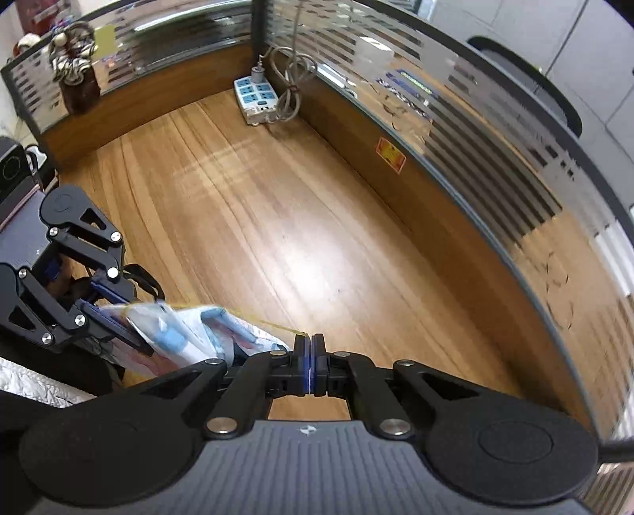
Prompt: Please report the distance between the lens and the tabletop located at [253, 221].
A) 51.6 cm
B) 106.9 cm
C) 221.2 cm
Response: A) 51.6 cm

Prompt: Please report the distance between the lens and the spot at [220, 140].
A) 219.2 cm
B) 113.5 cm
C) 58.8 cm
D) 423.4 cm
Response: C) 58.8 cm

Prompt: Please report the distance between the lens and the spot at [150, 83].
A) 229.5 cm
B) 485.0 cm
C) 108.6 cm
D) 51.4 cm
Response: D) 51.4 cm

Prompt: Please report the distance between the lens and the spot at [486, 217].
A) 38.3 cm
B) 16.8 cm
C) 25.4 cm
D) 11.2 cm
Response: A) 38.3 cm

